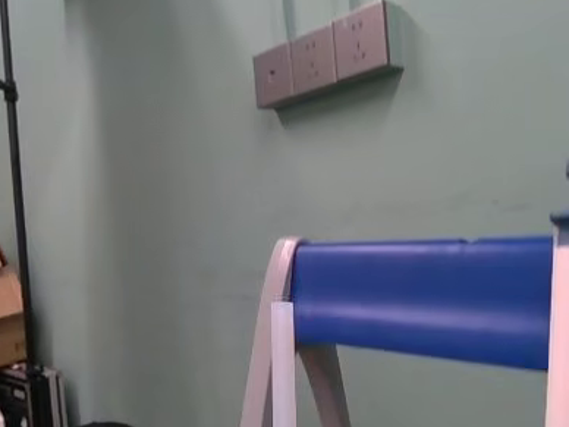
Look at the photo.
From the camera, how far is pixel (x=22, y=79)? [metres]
I'd estimate 1.835 m.
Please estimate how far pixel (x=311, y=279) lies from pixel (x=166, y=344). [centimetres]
That's roughly 95.7 cm.
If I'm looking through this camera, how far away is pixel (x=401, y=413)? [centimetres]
I'd say 80.2 cm.
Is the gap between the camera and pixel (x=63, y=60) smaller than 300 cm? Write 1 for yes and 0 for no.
1
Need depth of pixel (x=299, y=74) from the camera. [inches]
About 35.3 in from the camera.
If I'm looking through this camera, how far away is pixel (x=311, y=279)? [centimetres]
Approximately 39.7 cm.
